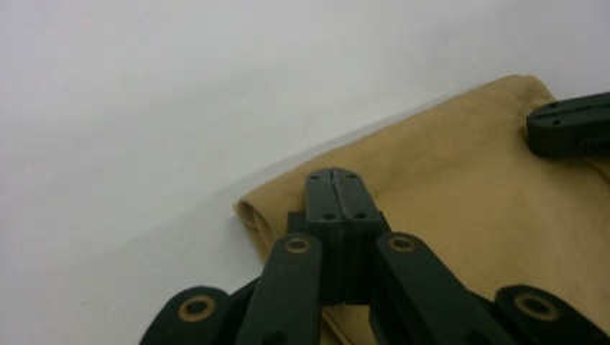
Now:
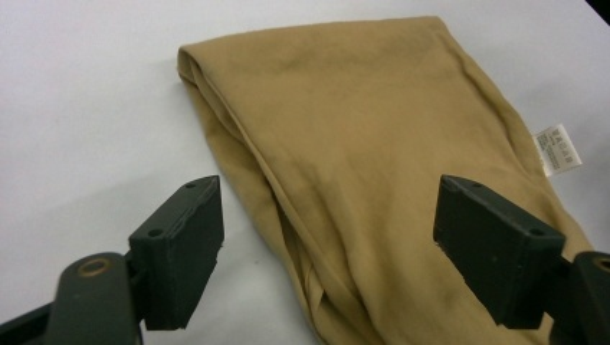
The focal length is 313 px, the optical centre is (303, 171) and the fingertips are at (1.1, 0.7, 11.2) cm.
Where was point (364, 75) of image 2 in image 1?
[458, 182]
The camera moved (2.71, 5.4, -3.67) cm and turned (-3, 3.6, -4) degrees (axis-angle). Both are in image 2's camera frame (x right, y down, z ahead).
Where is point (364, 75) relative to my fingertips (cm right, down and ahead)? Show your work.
Match in image 1: (458, 182)
Lens distortion: small
Without the rotation = (458, 182) rotated by (3, -3.6, 4) degrees = (434, 175)
Shift in y = 175 - 75 = 100 px
Pixels from centre = 175 - 171 = 4 px
Depth = (focal length * move down - pixels from centre * move ahead) / shift = (313 * 5.4 - 4 * (-3.67)) / 100 = (1690.2 - (-14.68)) / 100 = 1704.88 / 100 = 17.0 cm
Right of the camera = (x - centre x) * depth / focal length = (364 - 303) * 17.0 / 313 = 3.3 cm
Down from the camera = (y - centre y) * depth / focal length = (75 - 171) * 17.0 / 313 = -5.2 cm
Offset = (right, down, depth) - fingertips = (3.3, -5.2, 17.0) - (1.1, 0.7, 11.2) = (2.2, -5.9, 5.8) cm
Would closing now pinch that exact spot? no
